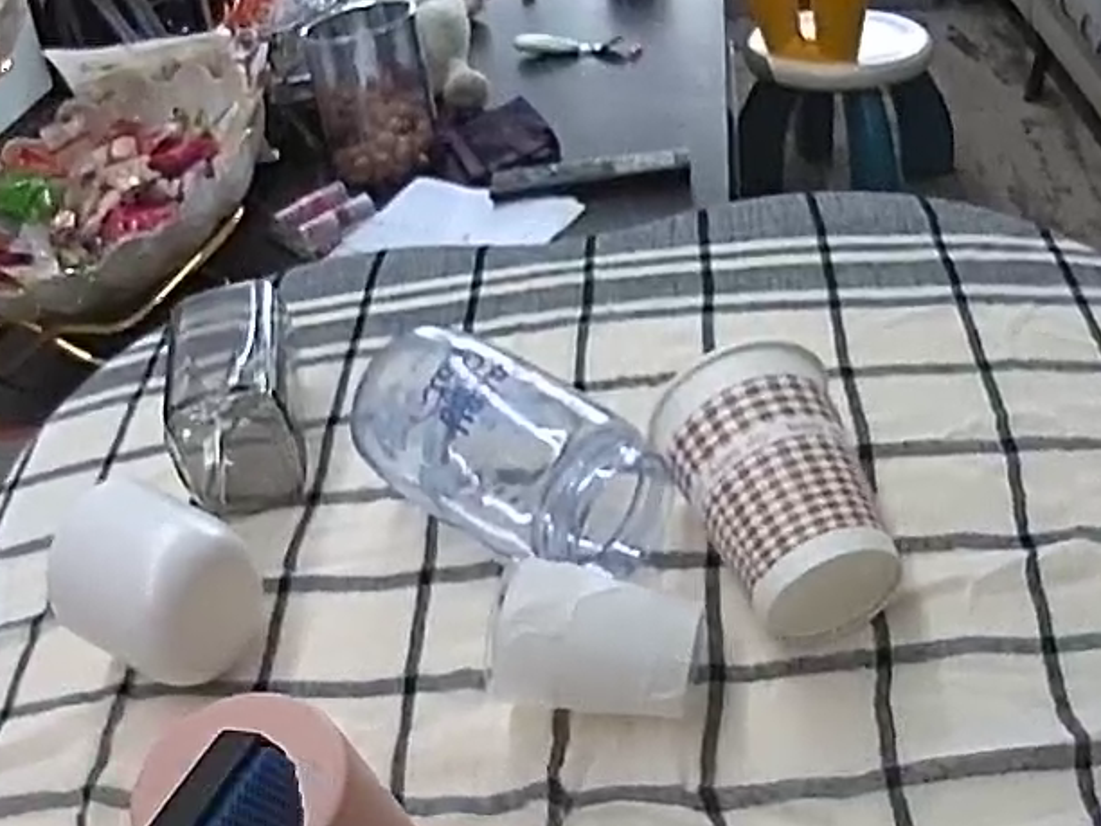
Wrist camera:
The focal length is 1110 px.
(1) If you number the objects in this photo along a horizontal line so that the patterned paper cup near column 758, row 439 gets a larger number than the small white cup near column 148, row 578, do you start counting from the left or right?
Solution: left
(2) Along the camera's left-right direction, which way would the small white cup near column 148, row 578 have to move to get farther from the patterned paper cup near column 758, row 439: left or right?
Solution: left
